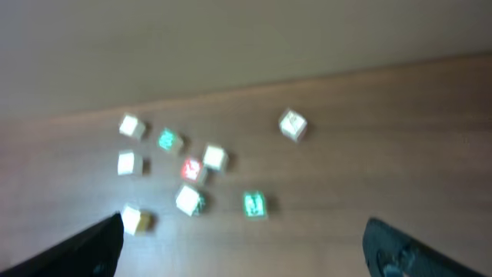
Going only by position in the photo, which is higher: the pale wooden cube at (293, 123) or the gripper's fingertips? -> The pale wooden cube at (293, 123).
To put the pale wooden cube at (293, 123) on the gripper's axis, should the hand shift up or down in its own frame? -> Down.
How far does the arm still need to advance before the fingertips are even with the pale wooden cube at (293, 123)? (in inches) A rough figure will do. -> 12 inches.
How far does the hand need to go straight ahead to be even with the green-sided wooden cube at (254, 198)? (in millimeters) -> 225 millimeters.
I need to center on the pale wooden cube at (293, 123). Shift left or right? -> Right.
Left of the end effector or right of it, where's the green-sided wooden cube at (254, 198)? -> Right.
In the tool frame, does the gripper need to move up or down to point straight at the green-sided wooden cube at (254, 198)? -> Down.
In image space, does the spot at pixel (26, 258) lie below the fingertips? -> Yes.
